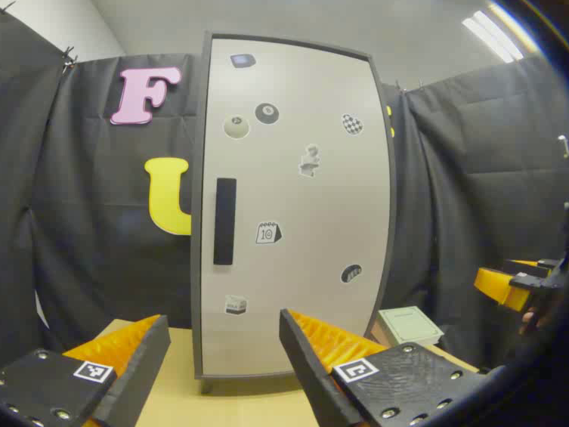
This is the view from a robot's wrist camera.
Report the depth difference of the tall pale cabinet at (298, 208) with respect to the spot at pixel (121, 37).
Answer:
approximately -46.2 inches
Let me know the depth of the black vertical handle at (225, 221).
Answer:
approximately 16.4 inches
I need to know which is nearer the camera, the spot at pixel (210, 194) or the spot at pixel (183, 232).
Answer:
the spot at pixel (210, 194)
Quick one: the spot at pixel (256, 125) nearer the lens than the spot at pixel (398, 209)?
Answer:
yes
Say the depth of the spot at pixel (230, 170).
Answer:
approximately 16.4 inches
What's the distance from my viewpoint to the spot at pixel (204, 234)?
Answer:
approximately 16.2 inches
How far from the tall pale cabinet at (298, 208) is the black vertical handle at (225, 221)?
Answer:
approximately 5.5 inches
